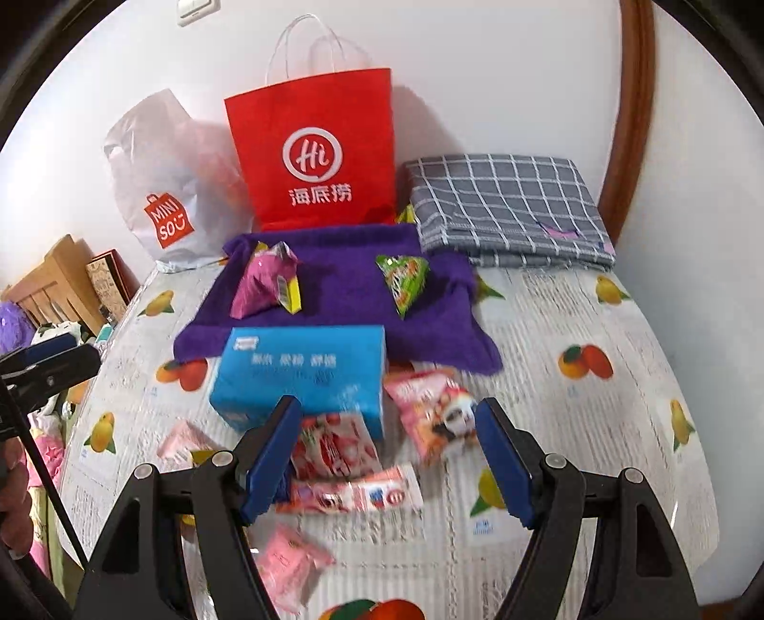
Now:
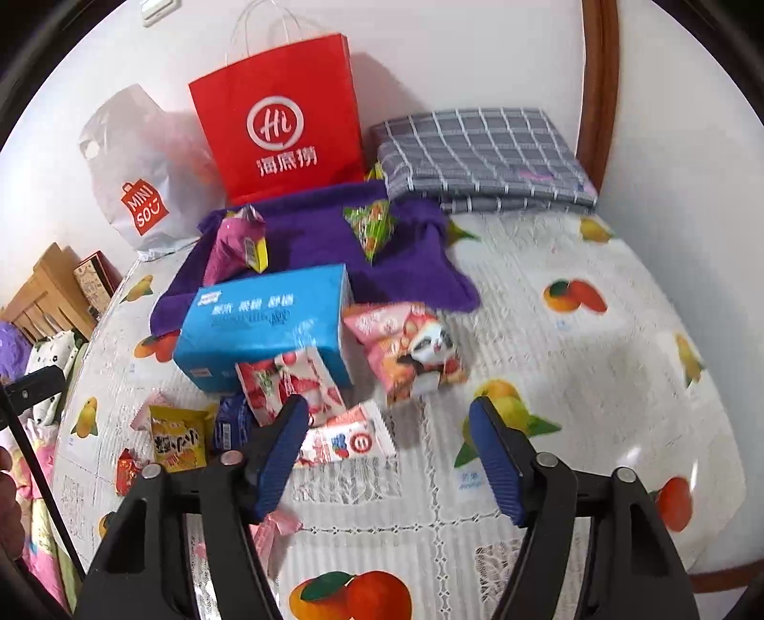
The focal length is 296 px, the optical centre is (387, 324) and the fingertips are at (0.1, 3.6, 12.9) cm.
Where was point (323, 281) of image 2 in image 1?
[364, 344]
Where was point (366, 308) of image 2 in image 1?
[404, 376]
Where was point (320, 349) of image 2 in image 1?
[363, 414]
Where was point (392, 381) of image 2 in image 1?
[427, 447]
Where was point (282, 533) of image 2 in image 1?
[317, 567]
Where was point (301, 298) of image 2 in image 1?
[343, 360]
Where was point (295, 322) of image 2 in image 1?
[339, 386]
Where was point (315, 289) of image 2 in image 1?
[357, 353]
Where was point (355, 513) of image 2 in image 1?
[383, 552]
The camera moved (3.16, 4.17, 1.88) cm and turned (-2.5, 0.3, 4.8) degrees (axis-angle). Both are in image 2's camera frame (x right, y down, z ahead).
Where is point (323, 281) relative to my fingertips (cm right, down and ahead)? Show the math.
Same point in image 1: (364, 344)
Lens distortion: small
With the camera's turn undone = (364, 344) rotated by (2.5, -0.3, -4.8) degrees = (364, 333)
Parallax in y = 333 − 281 = 52 px
Pixels from centre = 333 − 324 = 9 px
Depth = (focal length × move down − pixels from centre × move ahead) / parallax = (296 × 4.17 − 9 × 1.88) / 52 = (1234.32 − 16.92) / 52 = 1217.4 / 52 = 23.4 cm
Right of the camera ≈ -5.2 cm
Down from the camera ≈ -3.5 cm
Offset = (right, down, depth) − fingertips = (-5.2, -3.5, 23.4) − (0.1, 3.6, 12.9) = (-5.3, -7.1, 10.5) cm
Is that point where the fingertips would close? no
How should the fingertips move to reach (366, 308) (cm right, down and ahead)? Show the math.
Same point in image 1: (404, 376)
Lens distortion: small
With the camera's turn undone = (404, 376) rotated by (2.5, -0.3, -4.8) degrees = (406, 361)
Parallax in y = 361 − 308 = 53 px
Pixels from centre = 361 − 324 = 37 px
Depth = (focal length × move down − pixels from centre × move ahead) / parallax = (296 × 4.17 − 37 × 1.88) / 53 = (1234.32 − 69.56) / 53 = 1164.76 / 53 = 22.0 cm
Right of the camera = (x − centre x) × depth / focal length = (366 − 387) × 22.0 / 296 = -1.6 cm
Down from the camera = (y − centre y) × depth / focal length = (308 − 324) × 22.0 / 296 = -1.2 cm
Offset = (right, down, depth) − fingertips = (-1.6, -1.2, 22.0) − (0.1, 3.6, 12.9) = (-1.7, -4.8, 9.1) cm
Is that point where the fingertips would close? no
